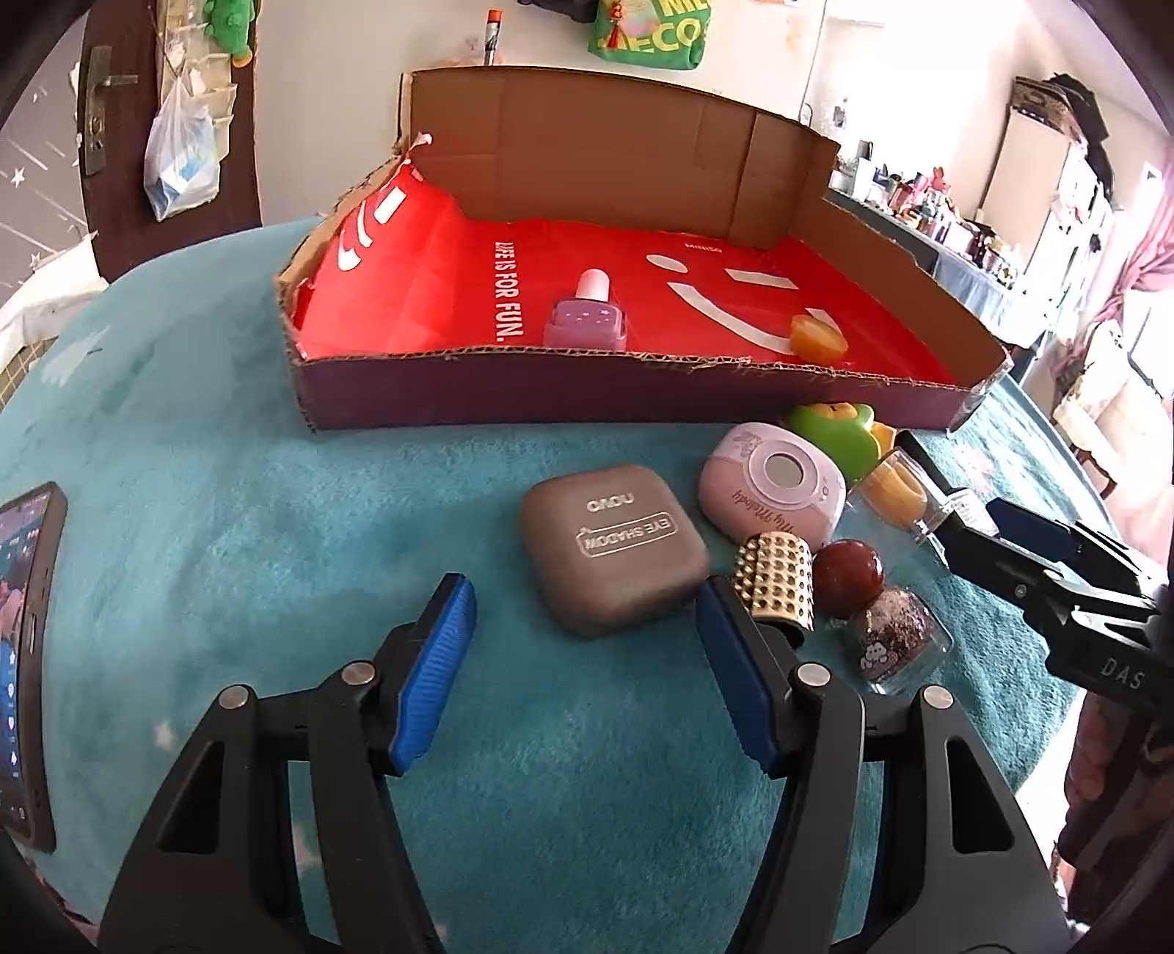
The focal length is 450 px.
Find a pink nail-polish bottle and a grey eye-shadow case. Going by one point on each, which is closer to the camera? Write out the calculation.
Pink nail-polish bottle: at (587, 323), depth ≈ 18.9 cm
Grey eye-shadow case: at (613, 546), depth ≈ 11.8 cm
Comparison: 11.8 < 18.9
Closer to the camera: grey eye-shadow case
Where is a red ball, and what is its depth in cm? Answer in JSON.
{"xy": [850, 576], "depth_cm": 12.1}
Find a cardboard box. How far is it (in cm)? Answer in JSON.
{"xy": [513, 401], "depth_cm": 15.7}
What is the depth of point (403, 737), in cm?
6.2
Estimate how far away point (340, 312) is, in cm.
16.0
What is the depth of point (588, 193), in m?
0.329
